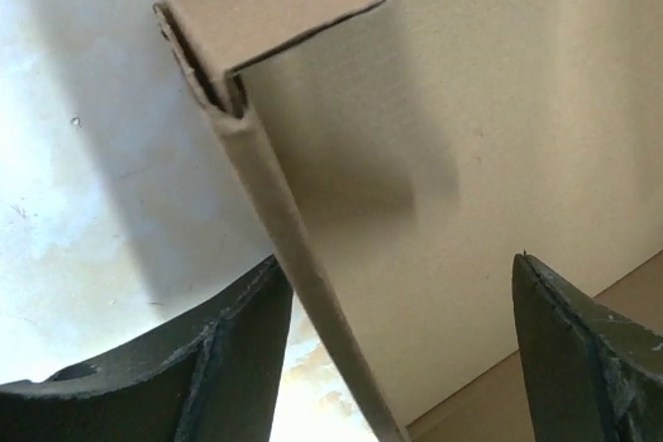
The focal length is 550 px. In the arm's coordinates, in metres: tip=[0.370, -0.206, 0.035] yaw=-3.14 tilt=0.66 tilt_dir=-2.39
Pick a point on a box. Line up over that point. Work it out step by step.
Box: pixel (502, 77)
Spot straight below the gripper: (378, 246)
Error right in the image ≈ 0.039 m
Error up in the image ≈ 0.046 m
Image right, in the arm's axes = (cos(yaw), sin(yaw)) = (cos(-3.14), sin(-3.14)) = (-1.000, -0.002)
Image up, in the arm's axes = (-sin(yaw), cos(yaw)) = (0.002, -1.000)
Move = error right · image right + error up · image up = 0.039 · (-1.000, -0.002) + 0.046 · (0.002, -1.000) = (-0.039, -0.046) m
Target = tip + move = (0.370, -0.206) + (-0.039, -0.046) = (0.331, -0.252) m
Length of the move = √((-0.039)² + (-0.046)²) = 0.060 m
Lined up before moving (within 0.02 m)? 0.060 ≥ 0.02, so no
